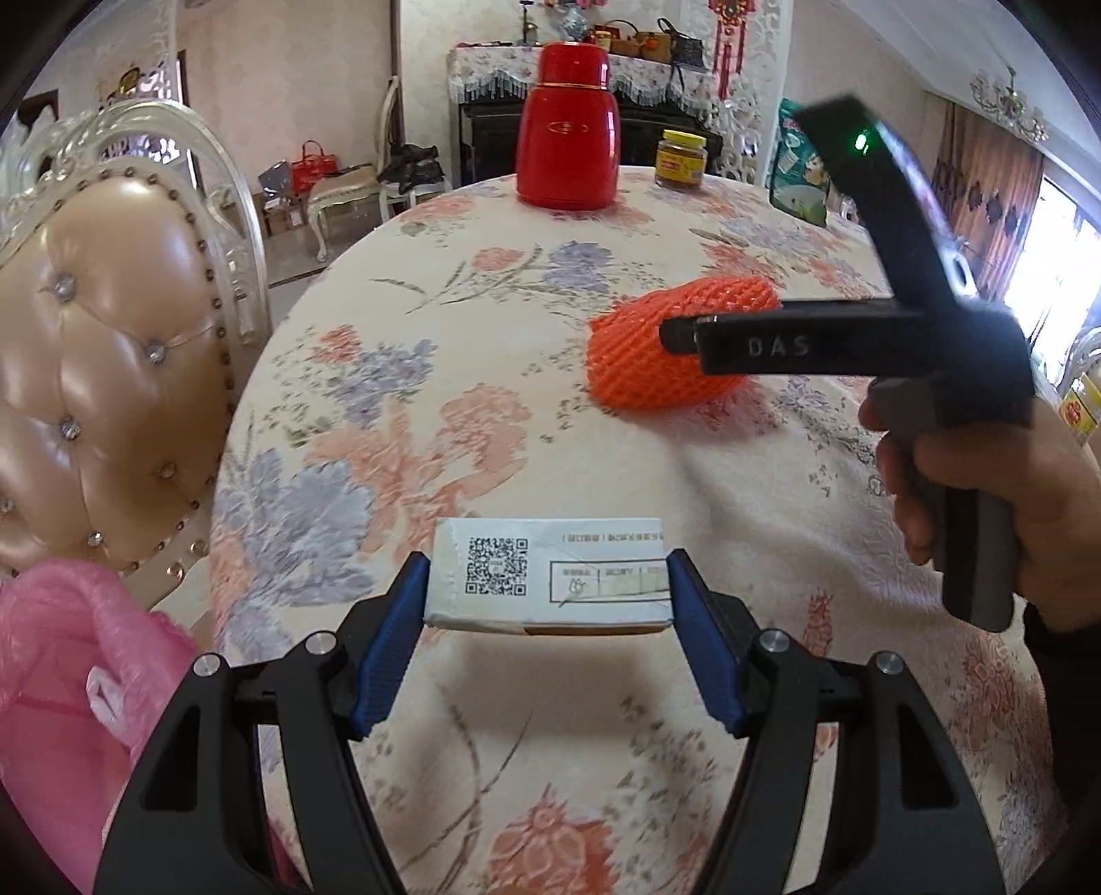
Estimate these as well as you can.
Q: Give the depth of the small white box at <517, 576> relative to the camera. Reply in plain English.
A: The small white box at <517, 576> sits 0.109 m from the camera.
